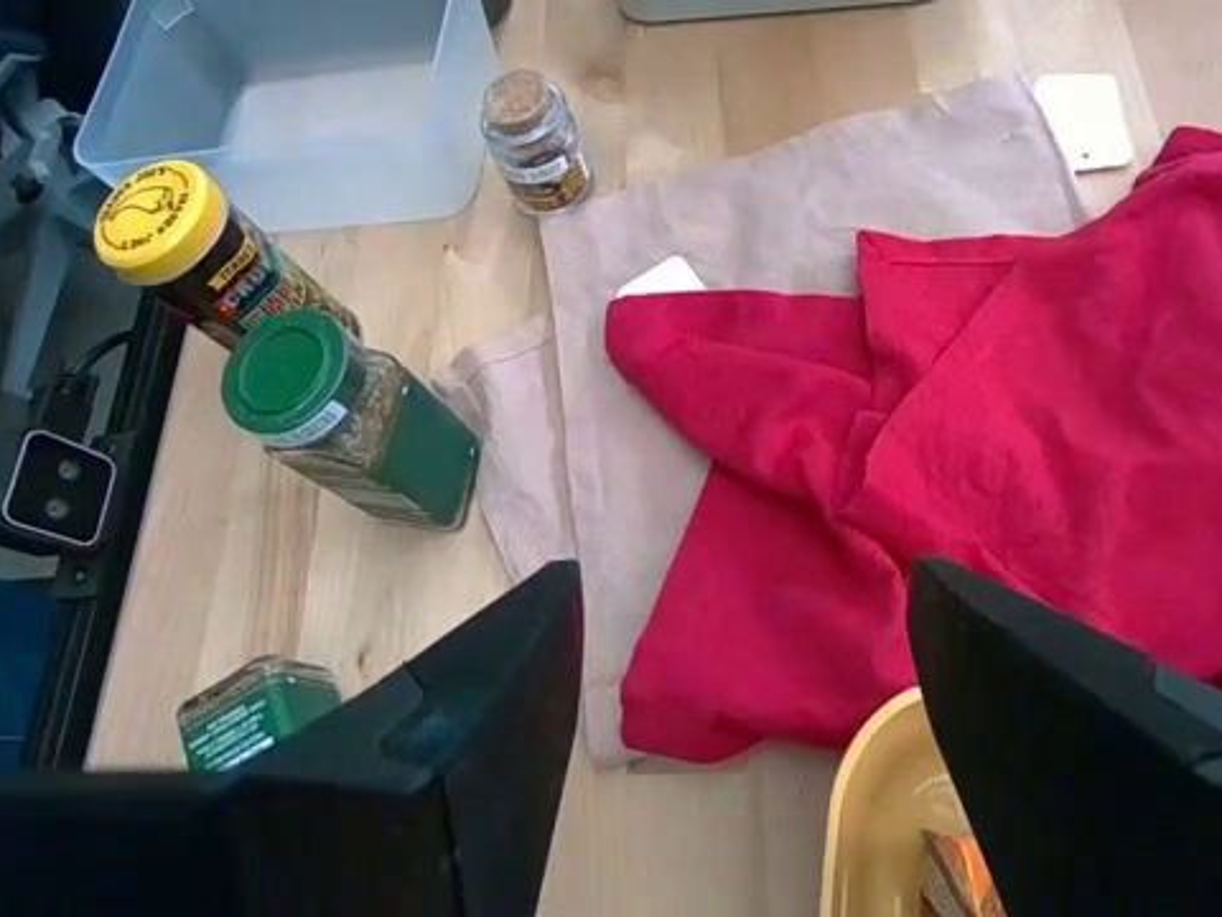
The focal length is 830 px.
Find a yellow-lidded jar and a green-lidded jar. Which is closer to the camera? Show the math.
Yellow-lidded jar: pixel (184, 245), depth ≈ 29.8 cm
Green-lidded jar: pixel (347, 419), depth ≈ 26.7 cm
Compare the depths: 26.7 < 29.8
Closer to the camera: green-lidded jar
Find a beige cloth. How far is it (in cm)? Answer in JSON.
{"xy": [940, 166], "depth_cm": 36.4}
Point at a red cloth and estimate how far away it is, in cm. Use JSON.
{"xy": [1101, 408], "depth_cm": 29.6}
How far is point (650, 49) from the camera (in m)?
0.43
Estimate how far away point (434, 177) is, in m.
0.39
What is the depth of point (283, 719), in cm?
29.0
